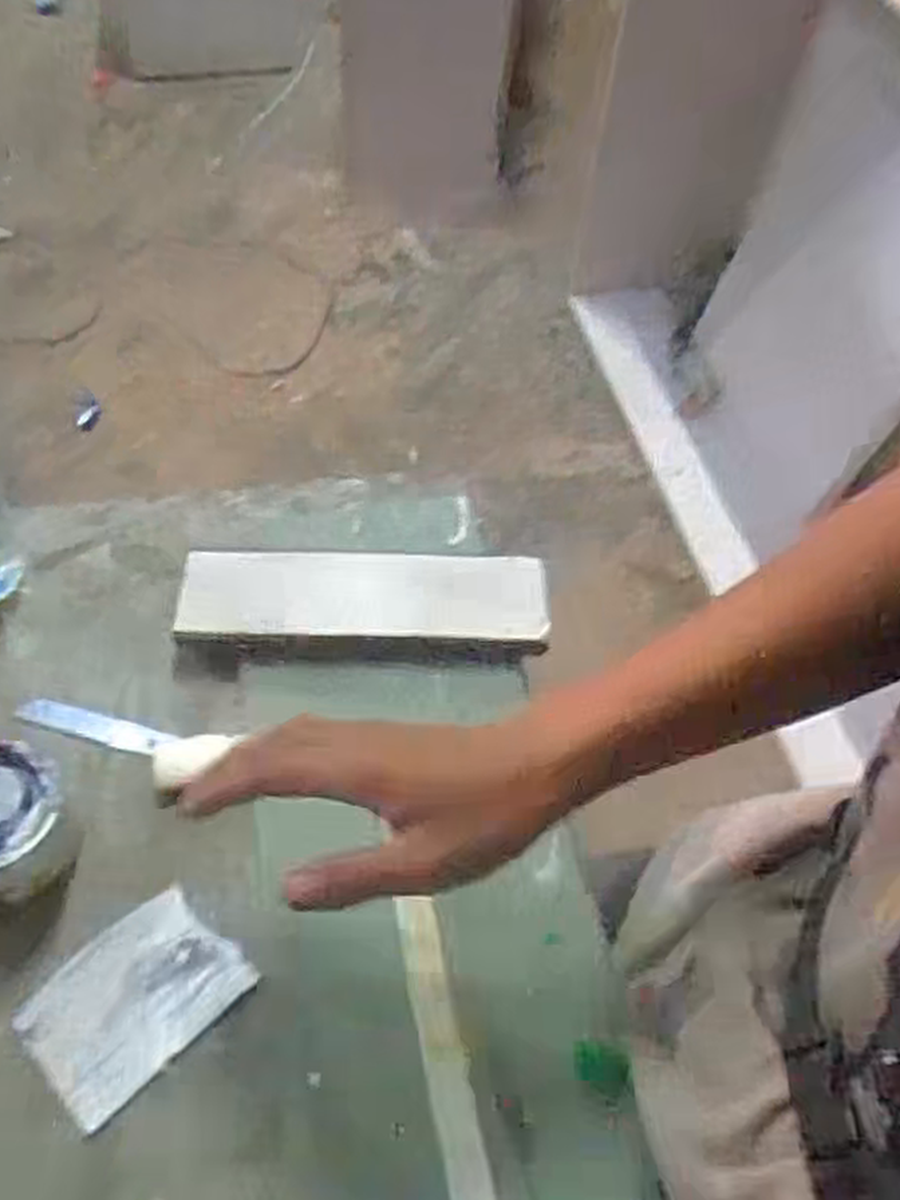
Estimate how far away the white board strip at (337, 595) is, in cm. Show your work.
Opposite edges: (176, 598), (550, 610)
Physical size ~ 24.6 cm
Apparent size = sqrt((550 - 176)**2 + (610 - 598)**2) = 374 px
Focal length ~ 970 px
Distance from the camera = focal length * physical size / apparent size = 970 * 24.6 / 374 = 63.8 cm
